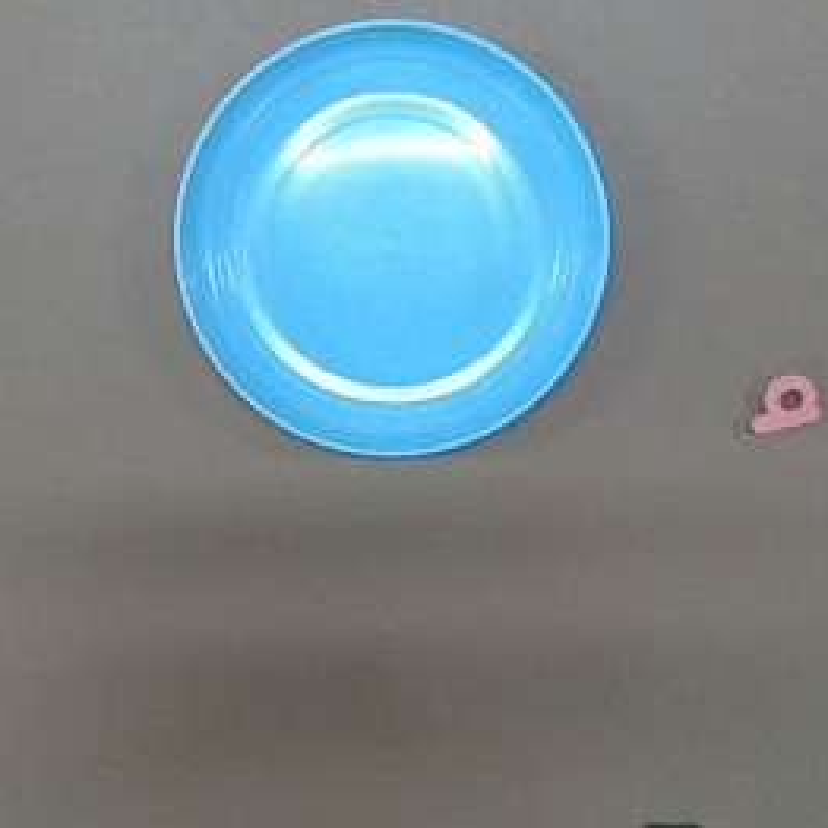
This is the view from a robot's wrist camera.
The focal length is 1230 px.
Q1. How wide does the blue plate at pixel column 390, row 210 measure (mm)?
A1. 197 mm

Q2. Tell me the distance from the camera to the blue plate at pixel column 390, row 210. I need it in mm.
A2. 574 mm

